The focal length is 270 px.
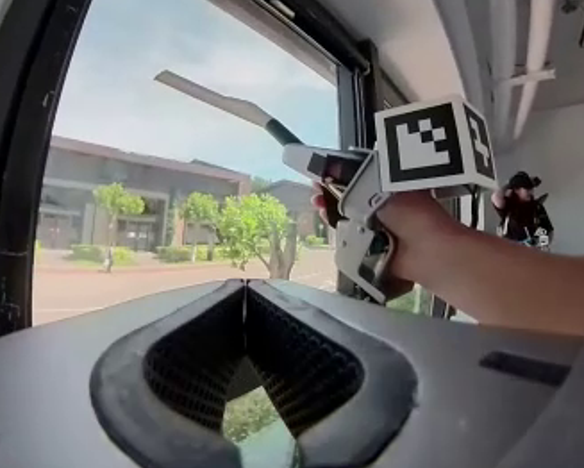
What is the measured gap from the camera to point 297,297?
10.4 centimetres

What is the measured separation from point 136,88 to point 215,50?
0.207 metres

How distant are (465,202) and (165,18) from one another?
11.137 feet

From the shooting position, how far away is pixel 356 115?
0.811 m

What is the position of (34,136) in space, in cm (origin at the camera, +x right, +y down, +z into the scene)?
(-25.6, -8.0, 18.3)

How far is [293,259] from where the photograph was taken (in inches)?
28.61

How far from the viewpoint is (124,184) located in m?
0.364

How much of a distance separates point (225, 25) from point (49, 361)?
2.100ft

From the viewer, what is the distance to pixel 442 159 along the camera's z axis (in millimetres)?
173

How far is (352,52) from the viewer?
69.7 centimetres

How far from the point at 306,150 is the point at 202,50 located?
373 mm

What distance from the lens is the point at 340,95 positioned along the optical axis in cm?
83.3

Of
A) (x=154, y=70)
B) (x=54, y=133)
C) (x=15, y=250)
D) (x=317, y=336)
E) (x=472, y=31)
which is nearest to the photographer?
(x=317, y=336)

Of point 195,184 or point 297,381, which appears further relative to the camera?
point 195,184

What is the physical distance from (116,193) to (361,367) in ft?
1.350

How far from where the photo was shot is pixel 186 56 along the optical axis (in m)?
0.405

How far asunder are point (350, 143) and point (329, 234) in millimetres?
295

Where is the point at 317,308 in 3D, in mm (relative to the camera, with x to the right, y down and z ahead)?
(9, 26, 97)

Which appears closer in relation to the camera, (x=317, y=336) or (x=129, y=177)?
(x=317, y=336)

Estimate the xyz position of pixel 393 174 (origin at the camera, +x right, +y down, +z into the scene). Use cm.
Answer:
(7.5, -4.0, 19.1)

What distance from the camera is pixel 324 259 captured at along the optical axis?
0.845 m

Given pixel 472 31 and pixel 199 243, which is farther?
pixel 472 31

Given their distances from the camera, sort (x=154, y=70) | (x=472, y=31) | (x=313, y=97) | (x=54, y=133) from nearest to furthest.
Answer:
(x=54, y=133) → (x=154, y=70) → (x=313, y=97) → (x=472, y=31)
